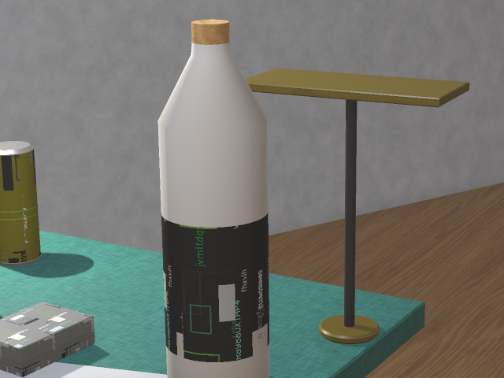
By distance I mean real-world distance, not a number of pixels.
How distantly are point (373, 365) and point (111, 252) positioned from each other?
391 mm

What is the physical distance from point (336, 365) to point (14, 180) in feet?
1.468

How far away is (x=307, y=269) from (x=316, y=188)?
19.51 inches

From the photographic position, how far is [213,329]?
0.938 meters

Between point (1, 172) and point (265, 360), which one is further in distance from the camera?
point (1, 172)

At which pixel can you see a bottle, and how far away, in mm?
(214, 216), 912 mm

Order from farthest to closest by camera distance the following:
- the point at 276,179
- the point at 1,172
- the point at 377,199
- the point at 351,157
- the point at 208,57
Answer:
the point at 377,199, the point at 276,179, the point at 1,172, the point at 351,157, the point at 208,57

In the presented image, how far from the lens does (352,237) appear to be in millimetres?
1076

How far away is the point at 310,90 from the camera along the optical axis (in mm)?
1017

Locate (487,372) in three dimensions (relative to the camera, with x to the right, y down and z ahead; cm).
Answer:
(59.0, 46.0, 291.4)

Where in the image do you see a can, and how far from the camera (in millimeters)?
(18, 205), 1286 millimeters

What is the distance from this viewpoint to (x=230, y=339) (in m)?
0.942

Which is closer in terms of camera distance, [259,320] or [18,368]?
[259,320]

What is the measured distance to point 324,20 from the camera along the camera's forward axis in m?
3.955

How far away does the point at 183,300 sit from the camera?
0.940 m

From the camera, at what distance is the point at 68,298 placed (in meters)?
1.205

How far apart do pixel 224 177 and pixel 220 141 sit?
0.029 metres

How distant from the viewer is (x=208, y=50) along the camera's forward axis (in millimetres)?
906

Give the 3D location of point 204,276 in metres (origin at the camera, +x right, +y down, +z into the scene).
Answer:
(-0.038, 0.069, 0.926)
